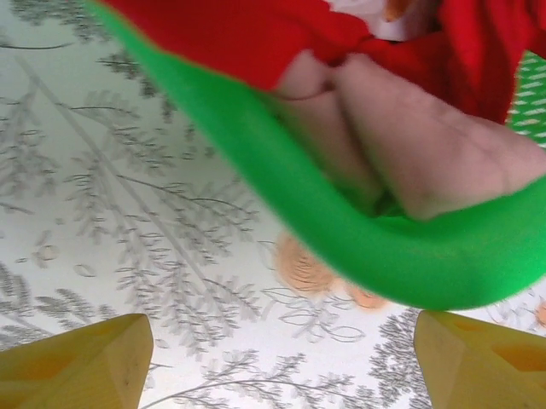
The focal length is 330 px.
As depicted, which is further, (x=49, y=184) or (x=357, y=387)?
(x=357, y=387)

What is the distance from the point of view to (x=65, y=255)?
143 millimetres

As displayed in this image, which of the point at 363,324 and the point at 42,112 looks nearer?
the point at 42,112

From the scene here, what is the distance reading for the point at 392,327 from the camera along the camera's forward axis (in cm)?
19.0

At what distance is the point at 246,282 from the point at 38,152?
11.0 centimetres

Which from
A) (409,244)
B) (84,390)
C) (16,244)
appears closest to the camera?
(84,390)

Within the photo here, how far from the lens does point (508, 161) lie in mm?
96

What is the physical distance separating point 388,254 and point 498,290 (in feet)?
0.108

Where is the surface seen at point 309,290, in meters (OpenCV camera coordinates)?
(0.018, 0.045, 0.176)

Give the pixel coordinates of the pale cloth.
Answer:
[409, 145]

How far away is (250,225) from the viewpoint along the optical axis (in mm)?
168

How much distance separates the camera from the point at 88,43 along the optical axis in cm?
15.1

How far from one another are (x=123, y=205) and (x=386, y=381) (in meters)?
0.169

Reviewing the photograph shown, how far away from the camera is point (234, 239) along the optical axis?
16.5 cm

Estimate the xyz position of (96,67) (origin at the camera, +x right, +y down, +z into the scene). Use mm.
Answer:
(-82, -63, 151)

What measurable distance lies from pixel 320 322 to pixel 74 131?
0.151m

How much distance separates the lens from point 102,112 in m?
0.151

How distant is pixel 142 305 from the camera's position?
0.494 feet
